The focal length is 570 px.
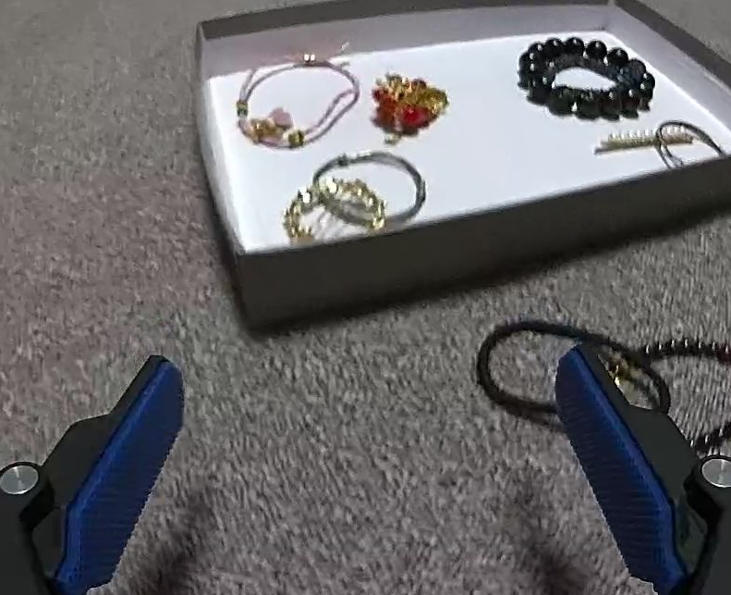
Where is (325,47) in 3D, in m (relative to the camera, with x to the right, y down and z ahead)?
(-0.024, -0.144, 0.308)

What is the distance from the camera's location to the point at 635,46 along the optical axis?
1.099ft

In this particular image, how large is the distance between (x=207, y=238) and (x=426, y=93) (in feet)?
0.443

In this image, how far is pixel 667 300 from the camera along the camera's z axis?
0.196 meters

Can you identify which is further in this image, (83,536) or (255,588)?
(255,588)

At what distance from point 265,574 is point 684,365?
0.149m

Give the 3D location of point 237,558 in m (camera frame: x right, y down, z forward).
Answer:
(-0.033, 0.070, 0.137)

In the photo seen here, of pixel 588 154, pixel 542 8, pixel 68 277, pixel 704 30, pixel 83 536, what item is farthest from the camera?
pixel 704 30

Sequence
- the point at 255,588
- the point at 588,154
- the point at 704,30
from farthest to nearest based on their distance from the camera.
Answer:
the point at 704,30 > the point at 588,154 > the point at 255,588

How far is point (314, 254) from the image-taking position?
0.554ft

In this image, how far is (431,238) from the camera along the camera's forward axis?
0.178 m

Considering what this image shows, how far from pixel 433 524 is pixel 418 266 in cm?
8.3

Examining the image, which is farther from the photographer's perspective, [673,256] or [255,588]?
[673,256]

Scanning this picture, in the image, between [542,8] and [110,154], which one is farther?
[542,8]

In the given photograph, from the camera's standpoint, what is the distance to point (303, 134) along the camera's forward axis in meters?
0.254

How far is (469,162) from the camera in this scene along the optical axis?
25.2 cm

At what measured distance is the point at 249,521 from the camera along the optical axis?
0.145 meters

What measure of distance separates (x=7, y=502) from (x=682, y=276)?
22.8 cm

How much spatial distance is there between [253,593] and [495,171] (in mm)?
197

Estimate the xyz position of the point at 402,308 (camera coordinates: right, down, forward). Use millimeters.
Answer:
(12, 4, 193)

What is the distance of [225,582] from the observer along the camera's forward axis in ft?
0.433

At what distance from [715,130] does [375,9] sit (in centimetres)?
21.6

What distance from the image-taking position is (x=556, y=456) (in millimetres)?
156
